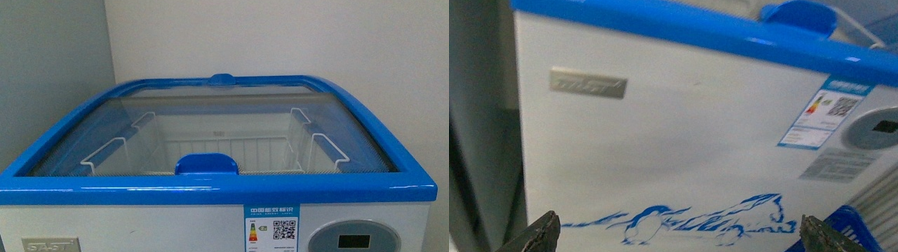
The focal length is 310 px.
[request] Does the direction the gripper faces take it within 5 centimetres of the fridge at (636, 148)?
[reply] no
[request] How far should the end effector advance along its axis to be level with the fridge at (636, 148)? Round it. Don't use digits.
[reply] twenty-four centimetres
